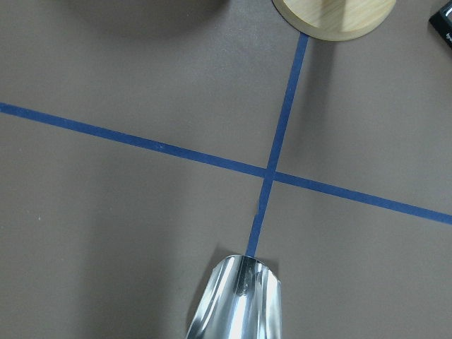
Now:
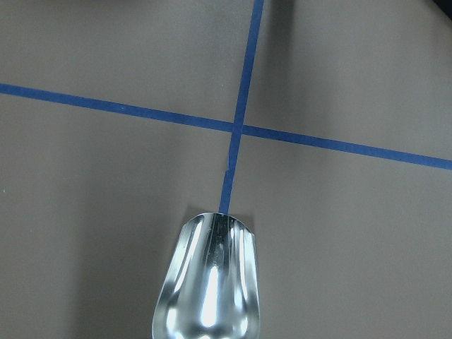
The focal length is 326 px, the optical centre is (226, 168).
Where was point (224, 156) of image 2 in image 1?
[255, 200]
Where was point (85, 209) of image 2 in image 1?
[117, 242]
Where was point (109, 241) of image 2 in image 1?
[137, 275]
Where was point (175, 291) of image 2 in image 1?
[201, 330]
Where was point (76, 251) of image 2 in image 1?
[104, 283]
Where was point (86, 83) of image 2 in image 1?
[127, 120]
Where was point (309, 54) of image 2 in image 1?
[344, 108]
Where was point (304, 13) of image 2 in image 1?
[342, 67]
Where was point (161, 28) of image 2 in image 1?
[204, 72]
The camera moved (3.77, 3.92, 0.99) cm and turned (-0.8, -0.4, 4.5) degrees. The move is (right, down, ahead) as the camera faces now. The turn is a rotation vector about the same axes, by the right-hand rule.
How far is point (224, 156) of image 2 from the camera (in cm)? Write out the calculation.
In image 1: (255, 200)
Lens distortion: small
Without the rotation = (255, 200) rotated by (0.8, 0.4, -4.5) degrees = (259, 193)
Parallax in y = 193 - 156 = 37 px
Pixels from centre = 193 - 168 = 25 px
Depth = (focal length · move down - pixels from centre · move ahead) / parallax = (326 · 3.92 - 25 · 0.99) / 37 = (1277.92 - 24.75) / 37 = 1253.17 / 37 = 33.9 cm
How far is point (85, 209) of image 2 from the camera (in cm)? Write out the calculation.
In image 1: (117, 242)
Lens distortion: small
Without the rotation = (117, 242) rotated by (0.8, 0.4, -4.5) degrees = (126, 245)
Parallax in x = 126 - 85 = 41 px
Pixels from centre = 126 - 226 = -100 px
Depth = (focal length · move right - pixels from centre · move ahead) / parallax = (326 · 3.77 - (-100) · 0.99) / 41 = (1229.02 - (-99)) / 41 = 1328.02 / 41 = 32.4 cm
